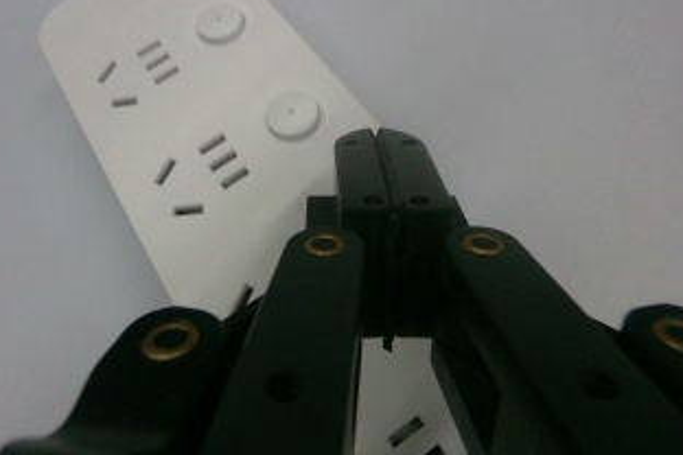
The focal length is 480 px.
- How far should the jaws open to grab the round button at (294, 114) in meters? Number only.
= 0.015
